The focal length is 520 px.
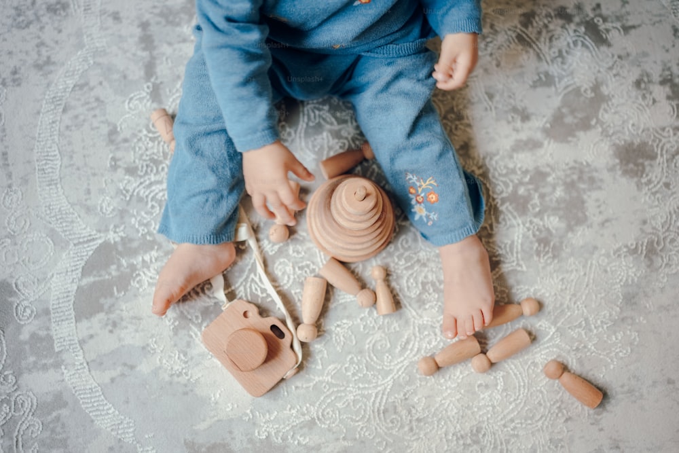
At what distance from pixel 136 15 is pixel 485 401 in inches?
33.0

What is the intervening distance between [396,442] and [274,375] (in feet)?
0.68

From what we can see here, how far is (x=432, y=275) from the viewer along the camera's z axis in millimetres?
819

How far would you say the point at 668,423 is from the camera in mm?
800

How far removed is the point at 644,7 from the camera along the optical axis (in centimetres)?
90

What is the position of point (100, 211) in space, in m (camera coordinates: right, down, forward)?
(-0.38, -0.02, 0.83)

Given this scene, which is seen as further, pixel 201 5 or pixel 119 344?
pixel 119 344

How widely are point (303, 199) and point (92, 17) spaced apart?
47 centimetres

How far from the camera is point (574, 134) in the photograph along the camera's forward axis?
33.9 inches

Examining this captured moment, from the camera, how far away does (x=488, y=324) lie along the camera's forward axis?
784 mm

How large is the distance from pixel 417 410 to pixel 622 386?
1.04 ft

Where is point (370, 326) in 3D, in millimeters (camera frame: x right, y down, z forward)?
(47, 152, 801)

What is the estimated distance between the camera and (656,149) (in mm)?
859

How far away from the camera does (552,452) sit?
2.58ft

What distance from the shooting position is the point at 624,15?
2.93ft

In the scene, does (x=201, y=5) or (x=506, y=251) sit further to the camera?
(x=506, y=251)

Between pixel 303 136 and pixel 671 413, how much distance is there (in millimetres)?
711

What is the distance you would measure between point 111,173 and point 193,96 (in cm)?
21

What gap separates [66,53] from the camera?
34.3 inches

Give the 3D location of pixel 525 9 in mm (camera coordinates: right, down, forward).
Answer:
(318, -371, 896)

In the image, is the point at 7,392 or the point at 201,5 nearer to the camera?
the point at 201,5
